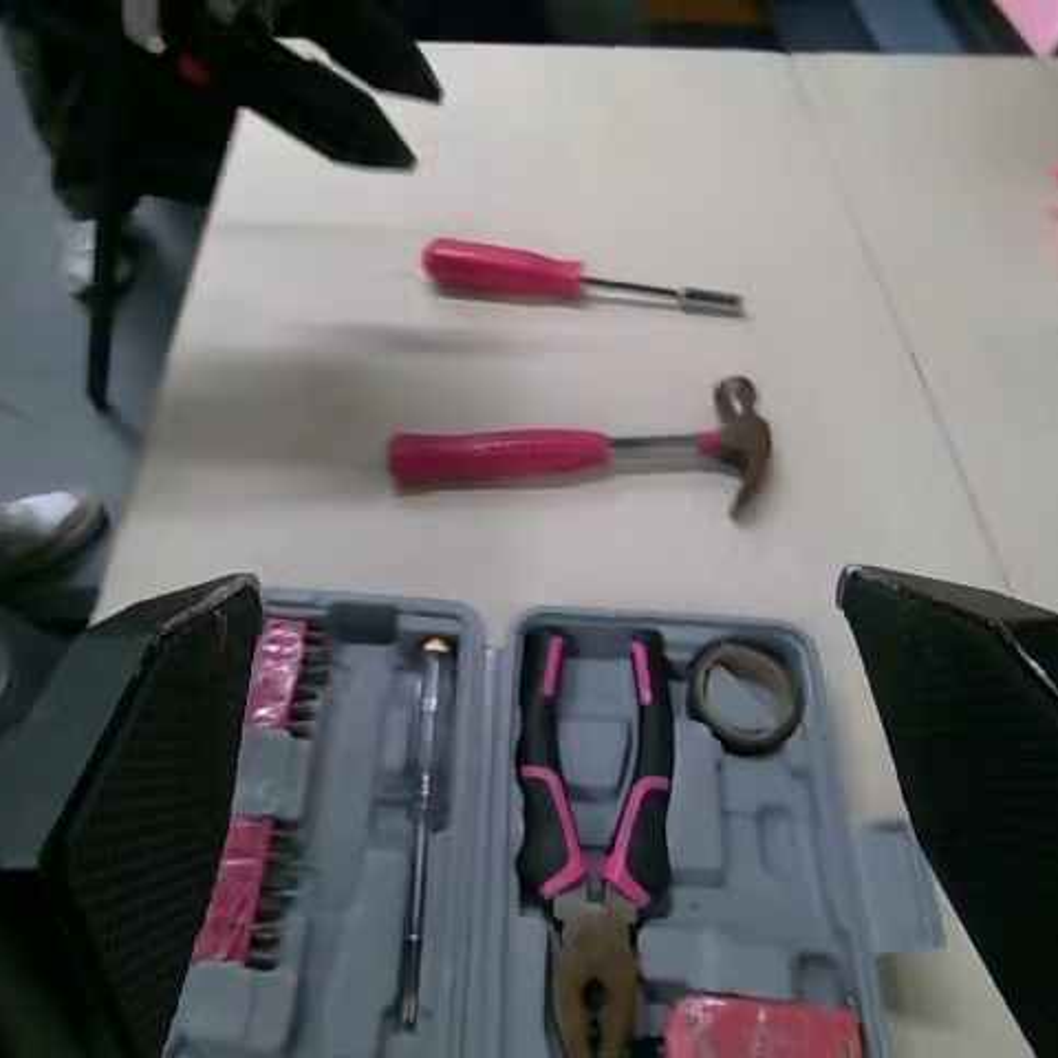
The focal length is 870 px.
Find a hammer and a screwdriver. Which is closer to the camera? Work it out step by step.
Hammer: at (741, 446), depth ≈ 39.5 cm
Screwdriver: at (461, 265), depth ≈ 46.0 cm
Depths: 39.5 < 46.0
Answer: hammer
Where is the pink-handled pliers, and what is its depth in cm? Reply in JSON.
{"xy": [594, 970], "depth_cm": 26.6}
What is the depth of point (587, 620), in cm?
33.9
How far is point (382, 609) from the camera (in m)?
0.337
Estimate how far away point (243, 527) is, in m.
0.381
